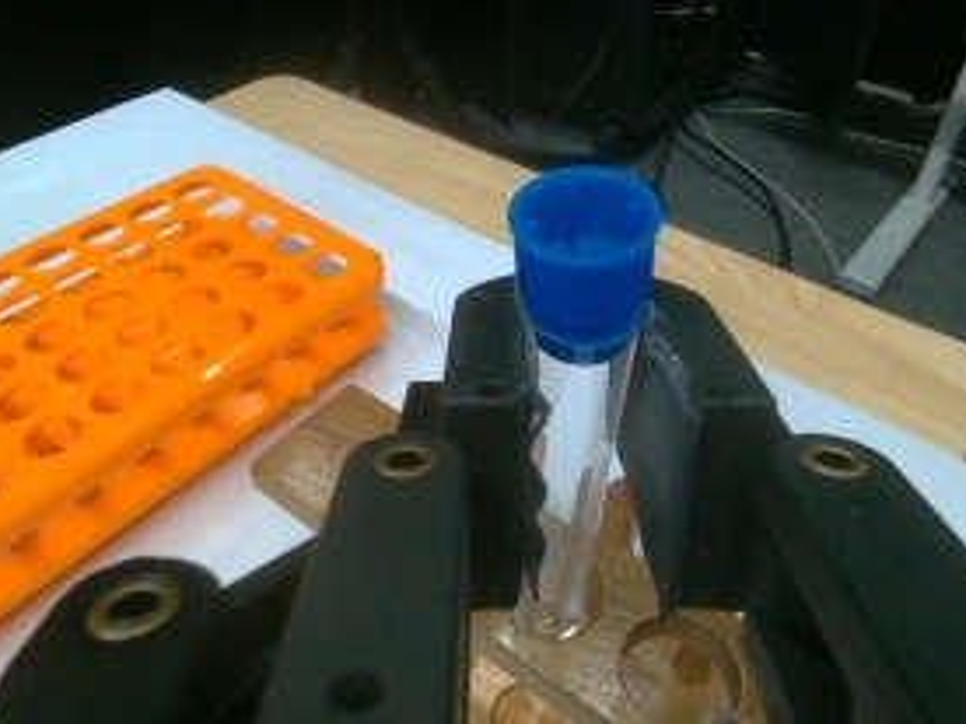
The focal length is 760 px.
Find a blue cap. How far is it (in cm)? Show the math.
Location: (586, 215)
Edge pixels: (579, 170), (607, 357)
Apparent size = √((607 - 579)² + (357 - 170)²) = 189 px
Physical size ≈ 1.9 cm
Depth = focal length × physical size / apparent size = 760 × 1.9 / 189 = 7.6 cm
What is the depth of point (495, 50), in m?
1.47
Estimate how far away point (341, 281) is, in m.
0.29
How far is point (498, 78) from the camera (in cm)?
150.7
